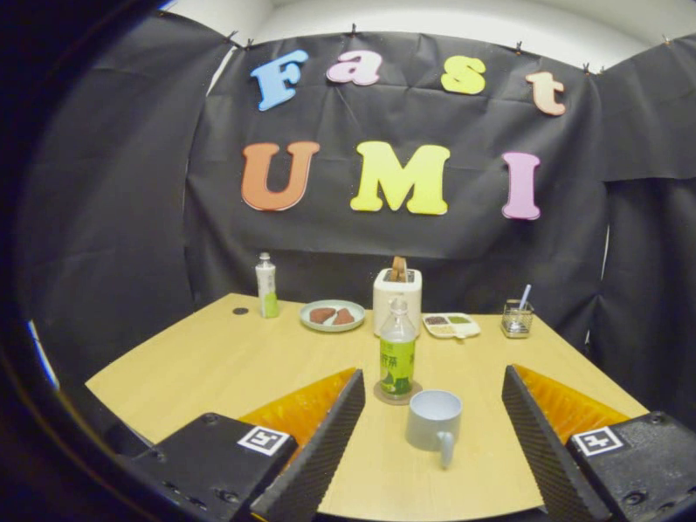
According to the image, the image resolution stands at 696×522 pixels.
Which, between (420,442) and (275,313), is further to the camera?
(275,313)

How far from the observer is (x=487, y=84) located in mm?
822

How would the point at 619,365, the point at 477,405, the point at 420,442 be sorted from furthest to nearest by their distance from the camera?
the point at 619,365
the point at 477,405
the point at 420,442

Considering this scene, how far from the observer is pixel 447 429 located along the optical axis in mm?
277

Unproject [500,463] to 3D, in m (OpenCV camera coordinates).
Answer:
(0.166, 0.308, 0.229)

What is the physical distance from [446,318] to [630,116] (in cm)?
119.5

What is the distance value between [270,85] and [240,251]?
79.6 cm

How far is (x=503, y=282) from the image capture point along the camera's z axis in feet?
3.009

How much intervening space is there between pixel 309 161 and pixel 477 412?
98.6 centimetres

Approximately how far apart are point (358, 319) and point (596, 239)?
3.263ft

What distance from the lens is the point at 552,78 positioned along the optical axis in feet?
2.398

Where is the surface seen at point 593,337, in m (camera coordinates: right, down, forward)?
(1.033, 0.405, 0.833)

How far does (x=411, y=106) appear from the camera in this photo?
895mm

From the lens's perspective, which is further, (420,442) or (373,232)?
(373,232)

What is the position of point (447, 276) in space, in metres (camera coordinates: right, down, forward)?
(0.346, 0.062, 0.941)

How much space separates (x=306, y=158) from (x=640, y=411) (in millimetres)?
1237

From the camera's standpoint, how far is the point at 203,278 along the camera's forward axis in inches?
41.31

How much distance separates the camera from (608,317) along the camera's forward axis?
0.755 m

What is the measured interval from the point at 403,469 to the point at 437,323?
0.551m

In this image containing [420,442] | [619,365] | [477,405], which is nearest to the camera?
[420,442]

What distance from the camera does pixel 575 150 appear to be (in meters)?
0.782

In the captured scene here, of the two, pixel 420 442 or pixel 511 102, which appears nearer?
pixel 420 442

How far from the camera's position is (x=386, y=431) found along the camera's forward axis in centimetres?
34.5
